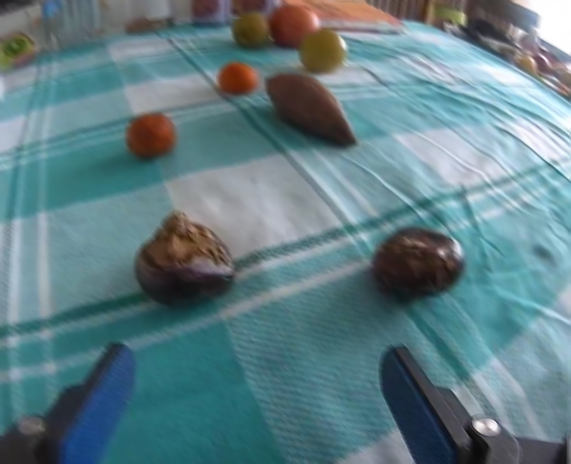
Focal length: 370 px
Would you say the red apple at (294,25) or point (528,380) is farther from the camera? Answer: red apple at (294,25)
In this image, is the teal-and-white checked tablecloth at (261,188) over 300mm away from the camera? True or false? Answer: false
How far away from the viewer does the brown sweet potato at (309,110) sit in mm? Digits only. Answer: 252
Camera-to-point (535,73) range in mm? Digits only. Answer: 698
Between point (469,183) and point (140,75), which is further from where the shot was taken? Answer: point (140,75)
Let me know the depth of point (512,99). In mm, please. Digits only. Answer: 419
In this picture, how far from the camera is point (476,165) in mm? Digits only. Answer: 266
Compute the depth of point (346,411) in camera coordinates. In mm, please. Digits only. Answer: 123
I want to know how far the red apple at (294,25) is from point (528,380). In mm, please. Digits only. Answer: 428
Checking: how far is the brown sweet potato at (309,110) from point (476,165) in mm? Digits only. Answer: 139
